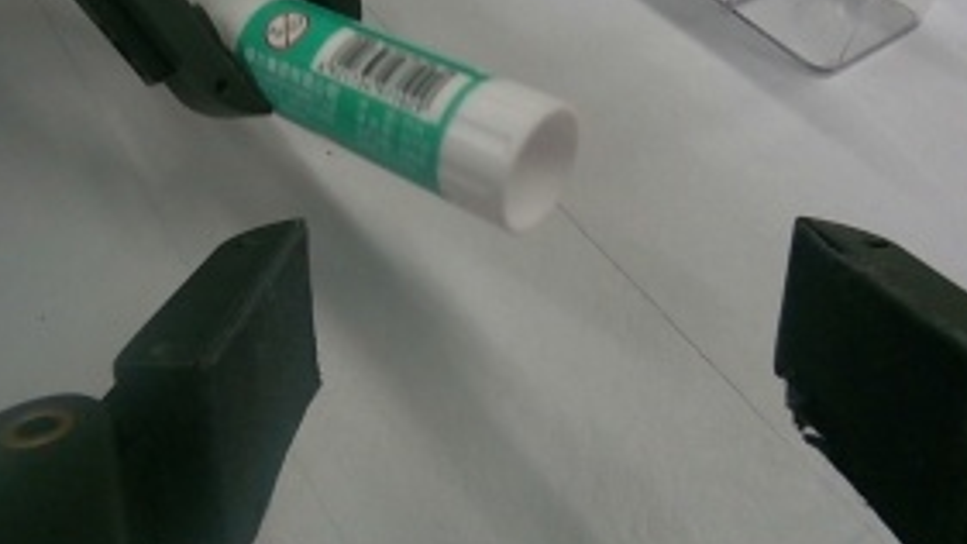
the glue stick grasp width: 22 millimeters.
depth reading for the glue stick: 129 millimeters.
